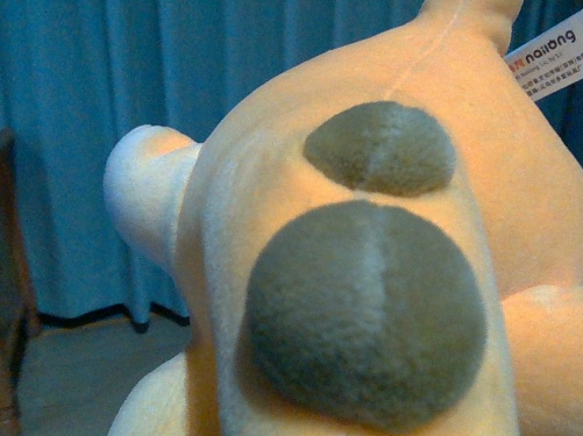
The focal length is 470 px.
Seen from the camera, the plush toy @ (382, 297) lies at a depth of 0.050 m.
Seen from the camera, pixel (18, 128) lies at a depth of 0.925 m.
Seen from the camera, pixel (455, 106) lies at a depth of 0.113 m.
Seen from the camera, pixel (531, 243) lies at a depth of 0.107 m.
Seen from the camera, pixel (119, 12) lies at a depth of 0.893 m.
Seen from the camera, pixel (419, 258) lies at a depth of 0.055 m.
